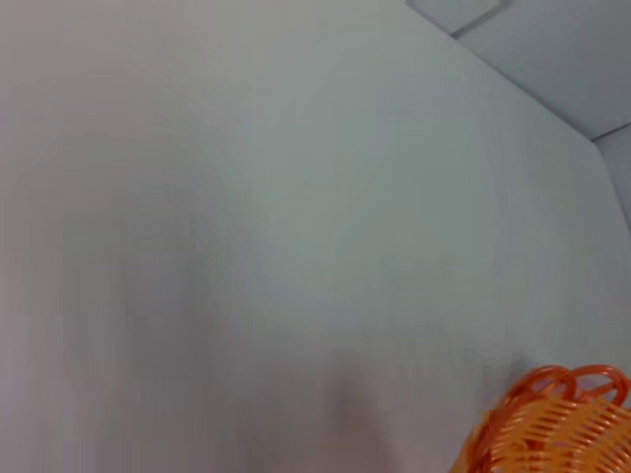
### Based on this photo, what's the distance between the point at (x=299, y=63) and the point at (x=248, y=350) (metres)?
0.172

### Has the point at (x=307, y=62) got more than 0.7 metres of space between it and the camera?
no

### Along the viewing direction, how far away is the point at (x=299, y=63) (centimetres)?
32.9

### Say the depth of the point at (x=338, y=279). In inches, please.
11.3

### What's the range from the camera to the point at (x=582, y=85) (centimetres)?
62.4

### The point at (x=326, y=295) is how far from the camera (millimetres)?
275

